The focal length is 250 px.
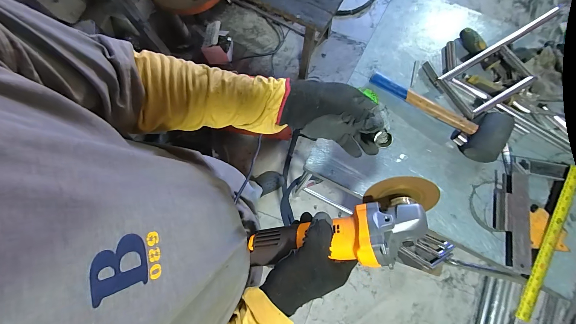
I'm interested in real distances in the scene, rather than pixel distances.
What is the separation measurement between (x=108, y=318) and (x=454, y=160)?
65.0 cm

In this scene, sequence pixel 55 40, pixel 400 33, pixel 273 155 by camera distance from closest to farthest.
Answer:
pixel 55 40
pixel 400 33
pixel 273 155

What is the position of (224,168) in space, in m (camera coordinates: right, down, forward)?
(-0.140, 0.015, 0.559)

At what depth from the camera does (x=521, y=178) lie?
54.0cm

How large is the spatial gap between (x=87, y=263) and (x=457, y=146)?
2.193ft

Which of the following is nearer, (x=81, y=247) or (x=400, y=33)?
(x=81, y=247)

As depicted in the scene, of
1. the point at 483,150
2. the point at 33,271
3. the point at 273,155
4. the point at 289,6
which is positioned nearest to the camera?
the point at 33,271

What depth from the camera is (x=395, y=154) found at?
0.581 meters

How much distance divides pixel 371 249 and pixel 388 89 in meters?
0.418

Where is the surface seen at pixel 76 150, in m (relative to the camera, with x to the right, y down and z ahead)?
(-0.154, -0.008, 0.185)

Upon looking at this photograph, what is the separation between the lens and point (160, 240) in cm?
21.7

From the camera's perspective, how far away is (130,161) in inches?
9.10

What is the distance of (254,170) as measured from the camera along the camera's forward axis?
1495mm

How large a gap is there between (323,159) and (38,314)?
49.7 centimetres

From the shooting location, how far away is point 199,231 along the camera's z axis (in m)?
0.276

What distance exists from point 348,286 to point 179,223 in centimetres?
129.9

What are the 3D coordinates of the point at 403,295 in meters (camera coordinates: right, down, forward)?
(0.581, 0.677, 1.285)

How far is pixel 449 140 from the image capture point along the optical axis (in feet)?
1.917

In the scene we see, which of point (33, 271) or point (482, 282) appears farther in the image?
point (482, 282)

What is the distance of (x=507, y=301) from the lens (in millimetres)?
1284

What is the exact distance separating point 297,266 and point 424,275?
1.308 metres

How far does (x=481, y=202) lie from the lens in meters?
0.550

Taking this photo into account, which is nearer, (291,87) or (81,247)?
(81,247)
